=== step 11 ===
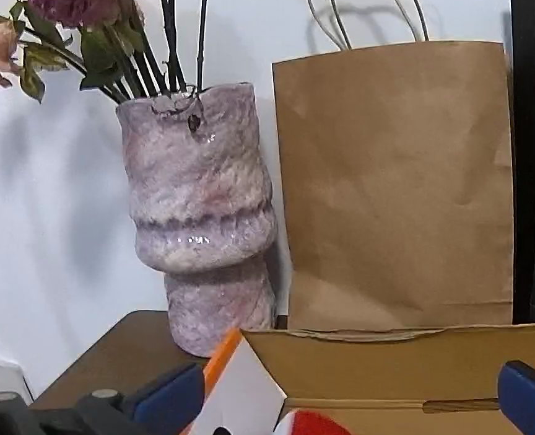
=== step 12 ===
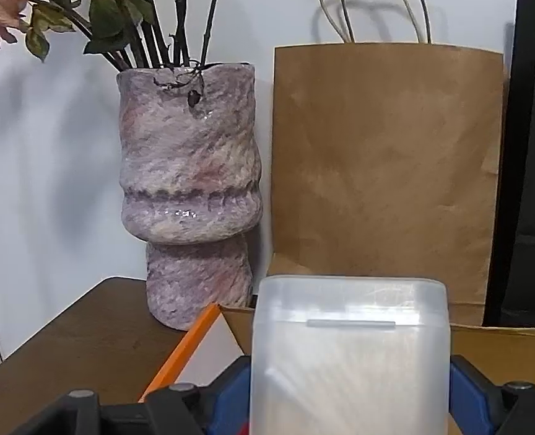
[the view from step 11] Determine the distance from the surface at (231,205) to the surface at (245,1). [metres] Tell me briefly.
The distance is about 0.216 m.
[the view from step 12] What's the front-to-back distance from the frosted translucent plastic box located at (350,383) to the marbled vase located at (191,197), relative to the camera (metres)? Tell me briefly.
0.263 m more distance.
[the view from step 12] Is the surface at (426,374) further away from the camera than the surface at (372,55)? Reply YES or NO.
NO
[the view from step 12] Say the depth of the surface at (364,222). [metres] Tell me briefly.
0.396 m, roughly.
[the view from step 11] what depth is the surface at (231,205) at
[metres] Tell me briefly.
Close to 0.384 m.
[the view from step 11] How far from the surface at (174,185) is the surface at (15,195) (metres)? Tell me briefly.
Approximately 0.398 m.
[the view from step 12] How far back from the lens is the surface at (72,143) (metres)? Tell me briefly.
0.564 m or so.
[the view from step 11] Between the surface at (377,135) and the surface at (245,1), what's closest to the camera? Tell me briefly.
The surface at (377,135) is nearer.
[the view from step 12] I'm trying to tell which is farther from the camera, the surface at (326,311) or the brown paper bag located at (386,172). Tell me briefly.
Probably the brown paper bag located at (386,172).
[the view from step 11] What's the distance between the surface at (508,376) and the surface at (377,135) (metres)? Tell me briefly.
roughly 0.283 m
